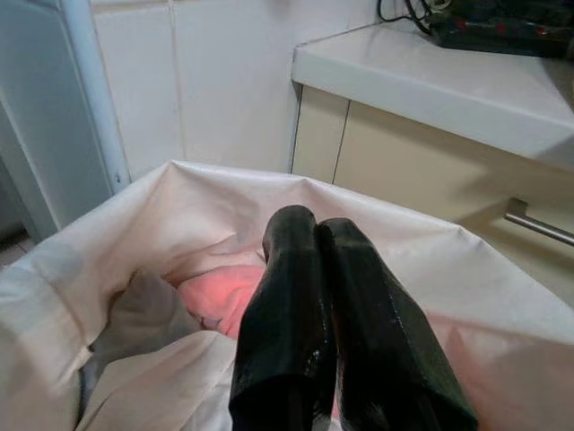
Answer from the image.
which nearer pixel (189,212) vs the pink cloth at (229,292): pixel (189,212)
3D distance between the grey cloth at (138,315) and pixel (348,191): 7.5 inches
pixel (25,339) distance to camera: 7.2 inches
viewer distance to the grey cloth at (138,315): 11.1 inches
pixel (510,371)-pixel (347,267) closer to camera: pixel (347,267)
true distance the pink cloth at (229,292) to pixel (510,371): 9.2 inches
